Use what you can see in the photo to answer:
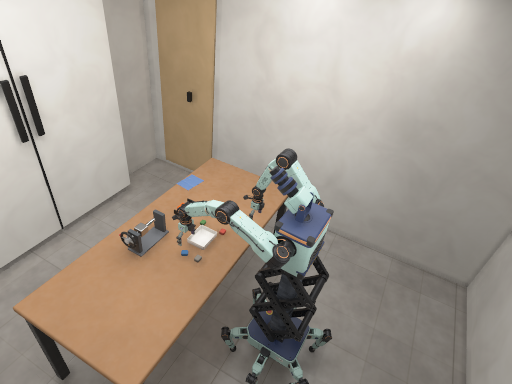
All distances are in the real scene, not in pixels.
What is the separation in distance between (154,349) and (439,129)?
247.0 centimetres

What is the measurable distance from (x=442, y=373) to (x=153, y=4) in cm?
400.8

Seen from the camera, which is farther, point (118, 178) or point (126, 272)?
point (118, 178)

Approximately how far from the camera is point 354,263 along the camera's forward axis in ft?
10.626

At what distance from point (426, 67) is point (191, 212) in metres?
1.973

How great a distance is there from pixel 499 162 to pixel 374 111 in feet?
3.236

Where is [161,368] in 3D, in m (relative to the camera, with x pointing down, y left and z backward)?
(1.211, 0.649, -2.288)

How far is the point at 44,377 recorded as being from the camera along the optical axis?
2.168m

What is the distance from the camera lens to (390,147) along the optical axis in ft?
9.262

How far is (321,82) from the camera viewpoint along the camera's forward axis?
111.08 inches

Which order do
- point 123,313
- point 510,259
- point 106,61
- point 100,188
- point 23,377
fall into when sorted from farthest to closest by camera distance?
point 100,188 → point 106,61 → point 510,259 → point 23,377 → point 123,313

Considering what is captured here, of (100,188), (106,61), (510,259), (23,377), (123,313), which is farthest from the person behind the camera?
(100,188)

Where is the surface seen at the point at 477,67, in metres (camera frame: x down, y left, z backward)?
(-0.847, -1.506, -2.267)

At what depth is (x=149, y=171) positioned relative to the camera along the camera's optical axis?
13.366 feet

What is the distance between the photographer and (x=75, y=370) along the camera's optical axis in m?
2.220

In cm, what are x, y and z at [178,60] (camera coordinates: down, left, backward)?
(-133.1, 78.5, -337.5)

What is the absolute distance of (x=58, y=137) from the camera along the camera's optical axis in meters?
2.738

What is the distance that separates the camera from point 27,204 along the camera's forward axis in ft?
8.890

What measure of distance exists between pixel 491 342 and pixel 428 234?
3.267 feet

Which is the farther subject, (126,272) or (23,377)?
(23,377)

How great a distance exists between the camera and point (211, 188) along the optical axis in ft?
8.630

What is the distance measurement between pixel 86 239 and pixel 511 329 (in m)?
3.400

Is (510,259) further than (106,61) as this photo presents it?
No
